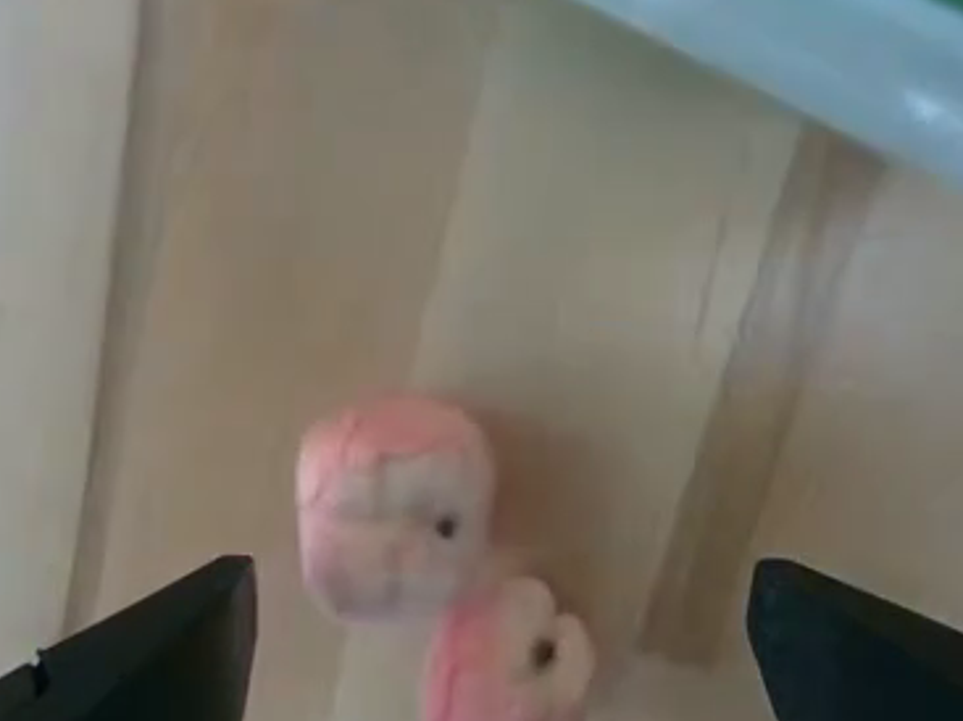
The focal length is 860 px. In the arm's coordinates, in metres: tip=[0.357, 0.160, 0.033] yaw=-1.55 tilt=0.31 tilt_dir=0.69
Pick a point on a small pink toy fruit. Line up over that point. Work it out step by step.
Small pink toy fruit: pixel (511, 659)
Spot straight below the gripper: (530, 541)
Error right in the picture ≈ -0.001 m
Error up in the picture ≈ -0.014 m
Picture right, in the arm's axes = (cos(yaw), sin(yaw)) = (cos(-1.55), sin(-1.55)) = (0.021, -1.000)
Picture up, in the arm's axes = (-sin(yaw), cos(yaw)) = (1.000, 0.021)
Move = error right × picture right + error up × picture up = -0.001 × (0.021, -1.000) + (-0.014) × (1.000, 0.021) = (-0.014, 0.001) m
Goal = tip + move = (0.357, 0.160) + (-0.014, 0.001) = (0.343, 0.161) m
Length of the move = √((-0.014)² + 0.001²) = 0.014 m
Lined up before moving (within 0.02 m)? 0.014 < 0.02, so yes
